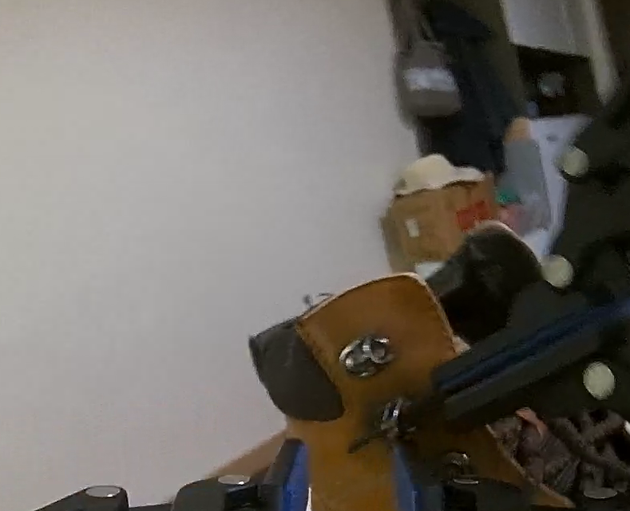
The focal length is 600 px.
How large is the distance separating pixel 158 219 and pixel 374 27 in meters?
1.23

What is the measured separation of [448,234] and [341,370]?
1903mm

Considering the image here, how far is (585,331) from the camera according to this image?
0.14 m

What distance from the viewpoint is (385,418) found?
18.4 cm

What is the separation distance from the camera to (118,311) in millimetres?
1494

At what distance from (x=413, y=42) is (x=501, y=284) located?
226.7cm

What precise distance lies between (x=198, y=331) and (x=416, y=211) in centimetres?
87.7

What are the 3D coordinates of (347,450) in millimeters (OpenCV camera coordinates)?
(11, 65, 192)

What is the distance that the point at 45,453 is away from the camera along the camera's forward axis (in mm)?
1323

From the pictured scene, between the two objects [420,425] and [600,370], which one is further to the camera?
[420,425]

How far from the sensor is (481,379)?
16.2cm

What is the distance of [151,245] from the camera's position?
1.57 meters

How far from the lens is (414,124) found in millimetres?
2391

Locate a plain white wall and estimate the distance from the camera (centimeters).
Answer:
(25, 141), 133.5 centimeters

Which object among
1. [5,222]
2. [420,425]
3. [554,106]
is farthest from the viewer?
[554,106]

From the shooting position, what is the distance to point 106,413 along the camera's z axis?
1.45 meters

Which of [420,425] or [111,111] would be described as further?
[111,111]

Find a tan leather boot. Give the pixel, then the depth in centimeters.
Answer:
[369,500], 19.1 centimeters

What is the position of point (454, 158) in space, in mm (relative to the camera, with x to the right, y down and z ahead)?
(573, -409, 2417)
